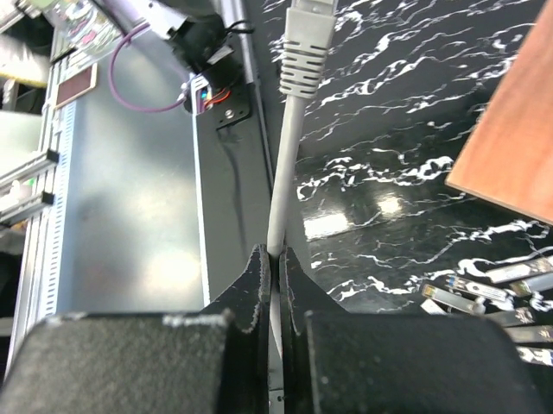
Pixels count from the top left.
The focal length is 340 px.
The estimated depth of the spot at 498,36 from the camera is 0.437 m.
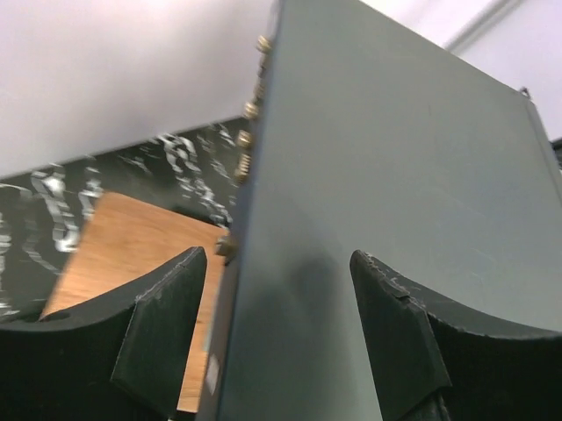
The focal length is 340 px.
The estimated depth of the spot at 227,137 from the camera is 0.537 m.
